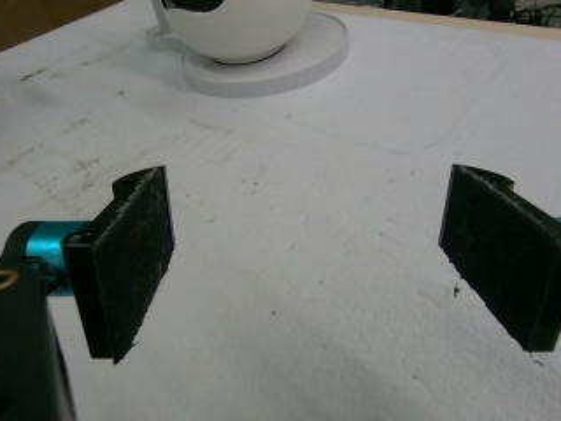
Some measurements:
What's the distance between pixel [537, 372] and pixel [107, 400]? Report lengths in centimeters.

17.2 cm

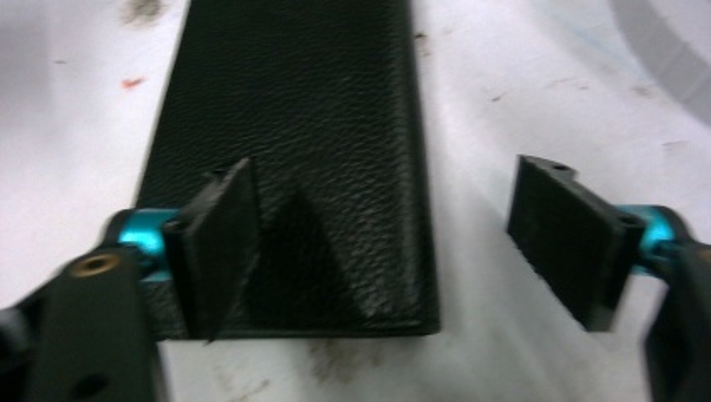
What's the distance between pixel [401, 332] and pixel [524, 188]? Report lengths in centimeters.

4.5 cm

